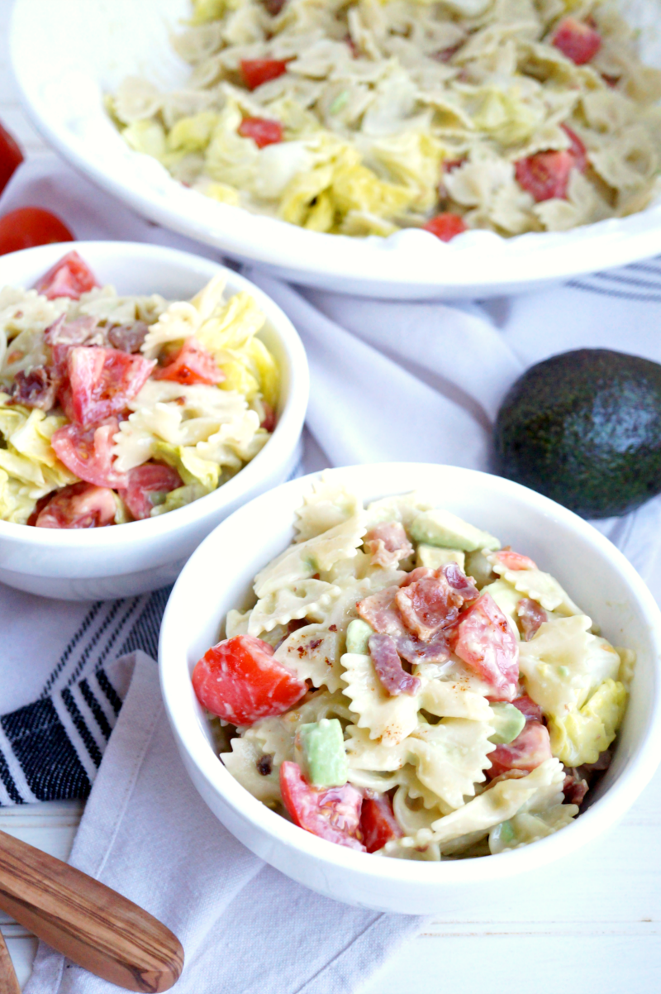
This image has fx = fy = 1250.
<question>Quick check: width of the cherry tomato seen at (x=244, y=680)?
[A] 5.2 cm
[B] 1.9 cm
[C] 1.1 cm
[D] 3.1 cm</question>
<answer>D</answer>
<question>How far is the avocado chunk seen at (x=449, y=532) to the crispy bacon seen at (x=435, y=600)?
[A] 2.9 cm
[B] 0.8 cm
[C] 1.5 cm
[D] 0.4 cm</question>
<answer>A</answer>
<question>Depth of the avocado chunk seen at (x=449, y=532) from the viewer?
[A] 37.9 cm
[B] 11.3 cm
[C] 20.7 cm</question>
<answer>A</answer>
